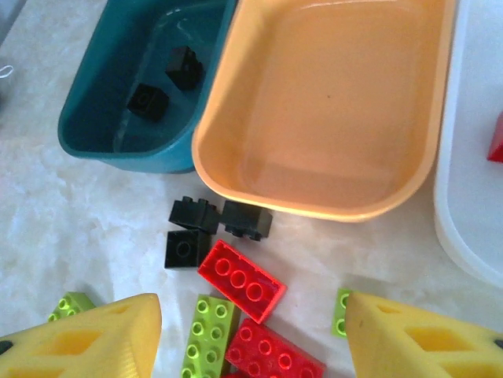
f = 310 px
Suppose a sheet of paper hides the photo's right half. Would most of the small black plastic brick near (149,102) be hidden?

no

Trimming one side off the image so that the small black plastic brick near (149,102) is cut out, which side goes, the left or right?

left

